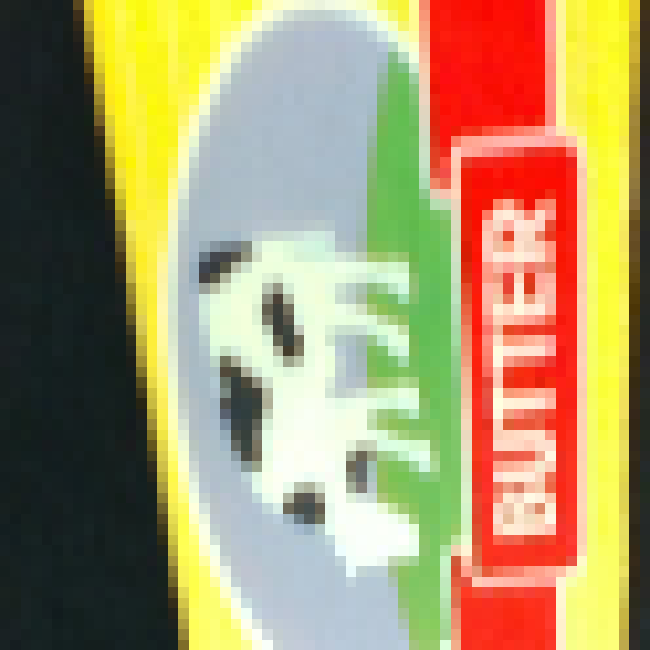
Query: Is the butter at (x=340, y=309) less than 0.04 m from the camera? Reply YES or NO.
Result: NO
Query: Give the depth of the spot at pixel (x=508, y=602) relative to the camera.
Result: 0.090 m
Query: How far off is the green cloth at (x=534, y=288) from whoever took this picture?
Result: no green cloth in view
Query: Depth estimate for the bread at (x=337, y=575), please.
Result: bread not found
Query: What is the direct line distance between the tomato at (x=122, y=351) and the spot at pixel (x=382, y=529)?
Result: no tomato in view
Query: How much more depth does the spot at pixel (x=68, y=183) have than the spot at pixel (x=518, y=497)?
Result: 0.023 m
